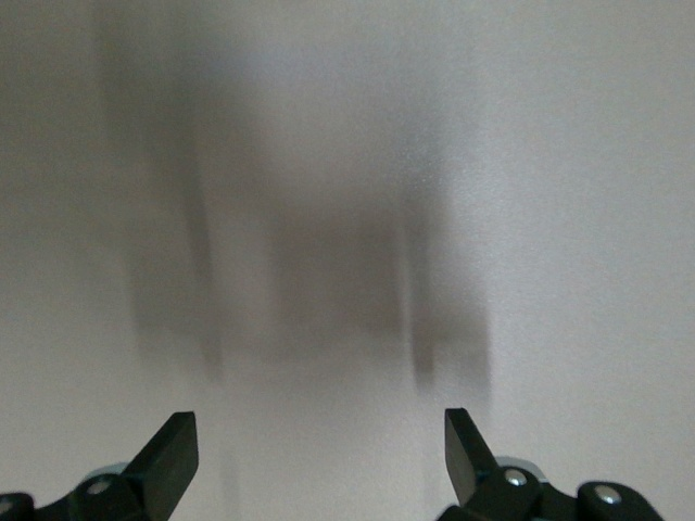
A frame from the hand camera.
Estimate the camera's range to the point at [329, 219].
178 millimeters

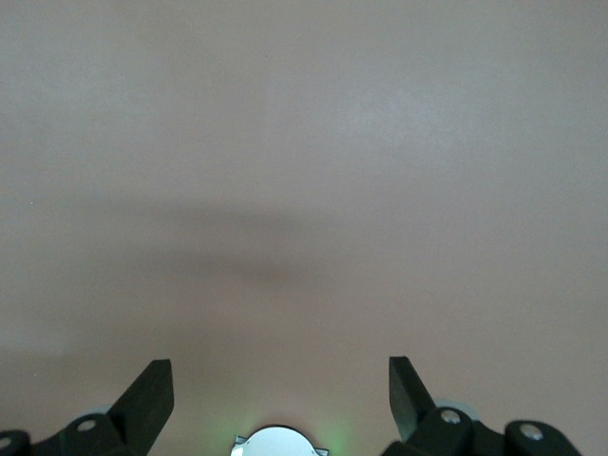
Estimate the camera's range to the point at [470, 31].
562 millimeters

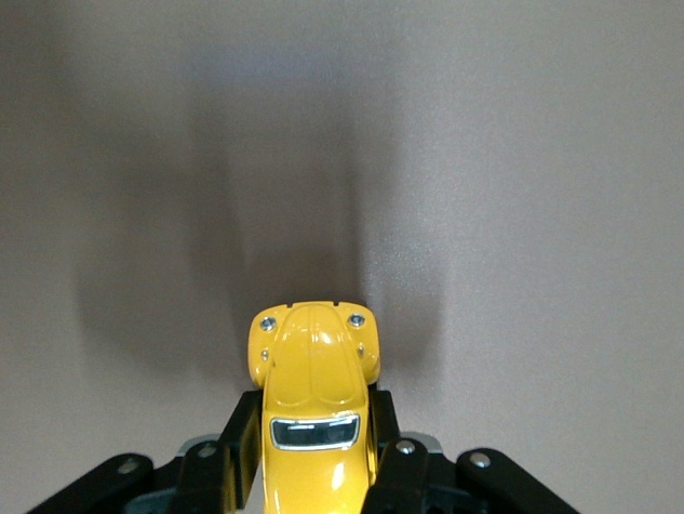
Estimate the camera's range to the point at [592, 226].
164 millimeters

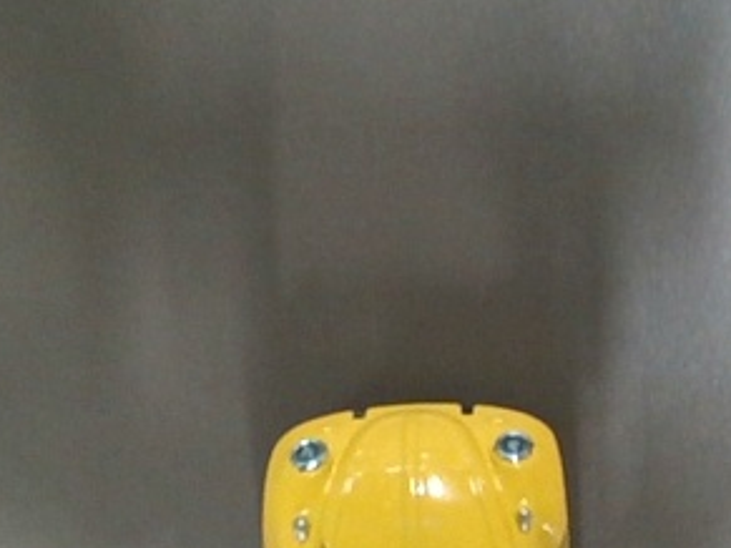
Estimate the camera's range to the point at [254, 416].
169 millimeters

